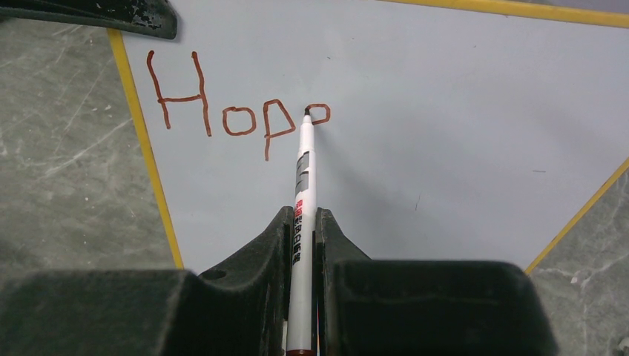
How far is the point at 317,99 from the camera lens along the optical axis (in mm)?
190

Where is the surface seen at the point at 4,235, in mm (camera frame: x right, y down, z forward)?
(-311, 58, 313)

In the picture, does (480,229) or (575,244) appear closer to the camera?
(480,229)

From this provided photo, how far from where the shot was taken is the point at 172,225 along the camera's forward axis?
24.8 cm

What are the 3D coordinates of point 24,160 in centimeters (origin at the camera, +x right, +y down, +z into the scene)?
(-30.6, -1.7, 32.9)

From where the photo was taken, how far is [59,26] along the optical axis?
363 mm

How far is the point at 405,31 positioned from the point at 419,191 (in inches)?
4.78

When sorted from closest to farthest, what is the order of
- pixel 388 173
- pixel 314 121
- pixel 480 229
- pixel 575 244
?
1. pixel 314 121
2. pixel 388 173
3. pixel 480 229
4. pixel 575 244

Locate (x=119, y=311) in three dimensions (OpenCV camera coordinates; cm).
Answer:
(-2.0, 1.3, 3.2)

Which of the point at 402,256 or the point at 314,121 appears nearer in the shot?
the point at 314,121

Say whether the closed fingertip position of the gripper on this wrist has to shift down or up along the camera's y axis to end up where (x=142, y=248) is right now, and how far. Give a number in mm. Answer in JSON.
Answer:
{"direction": "down", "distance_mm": 56}

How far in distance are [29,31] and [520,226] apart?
548 millimetres

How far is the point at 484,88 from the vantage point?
0.634 ft

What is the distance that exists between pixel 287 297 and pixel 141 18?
0.14 metres

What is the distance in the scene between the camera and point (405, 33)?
16.9 cm

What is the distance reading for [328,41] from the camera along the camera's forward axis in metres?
0.17

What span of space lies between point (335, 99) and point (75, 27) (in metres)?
0.36

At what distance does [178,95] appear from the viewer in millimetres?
182

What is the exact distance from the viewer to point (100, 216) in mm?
331

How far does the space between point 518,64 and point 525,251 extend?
8.04 inches

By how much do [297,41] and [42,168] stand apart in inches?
12.89

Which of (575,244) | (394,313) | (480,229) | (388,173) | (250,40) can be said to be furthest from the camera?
(575,244)

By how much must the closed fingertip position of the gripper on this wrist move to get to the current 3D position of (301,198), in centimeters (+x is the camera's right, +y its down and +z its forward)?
(-0.3, -0.9, -0.5)

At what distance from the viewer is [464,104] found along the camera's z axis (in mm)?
199

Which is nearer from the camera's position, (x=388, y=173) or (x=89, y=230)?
(x=388, y=173)

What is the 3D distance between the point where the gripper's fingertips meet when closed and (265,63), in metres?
0.09

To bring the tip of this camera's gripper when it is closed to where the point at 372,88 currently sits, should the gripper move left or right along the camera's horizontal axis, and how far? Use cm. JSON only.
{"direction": "right", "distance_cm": 3.6}
